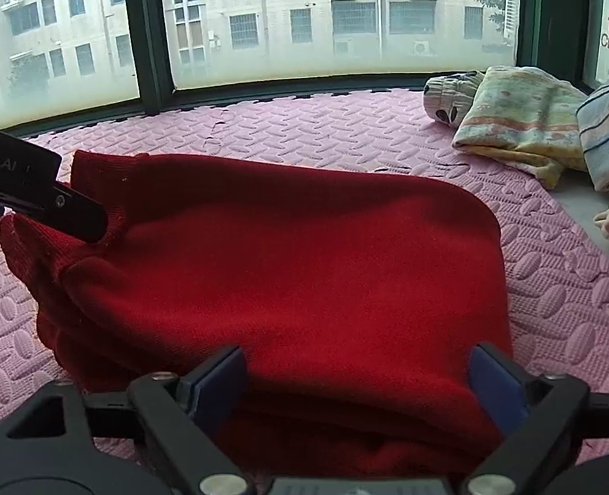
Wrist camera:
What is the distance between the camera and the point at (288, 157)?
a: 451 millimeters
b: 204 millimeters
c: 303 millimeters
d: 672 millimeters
a
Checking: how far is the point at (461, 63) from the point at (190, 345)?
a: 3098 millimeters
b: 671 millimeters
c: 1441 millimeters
b
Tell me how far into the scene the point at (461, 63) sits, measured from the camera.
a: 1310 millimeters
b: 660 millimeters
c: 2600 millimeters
b
